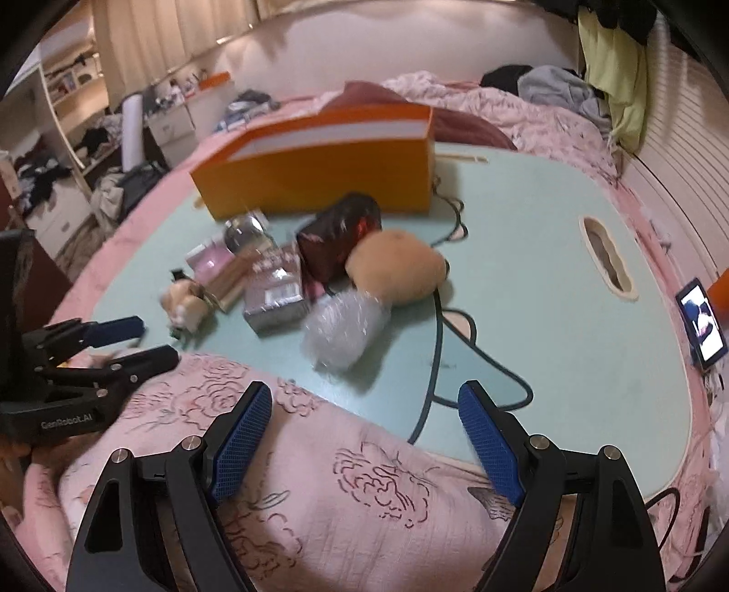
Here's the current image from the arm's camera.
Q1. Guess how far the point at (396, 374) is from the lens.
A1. Looking through the camera, the point at (396, 374) is about 5.6 inches away.

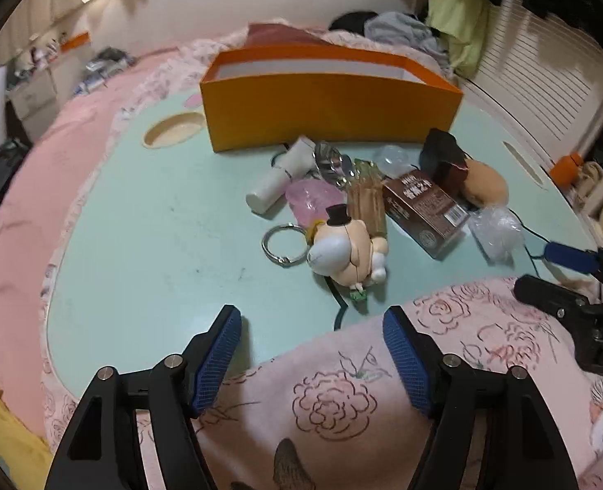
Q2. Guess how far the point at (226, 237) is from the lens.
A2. Looking through the camera, the point at (226, 237) is about 5.9 inches away.

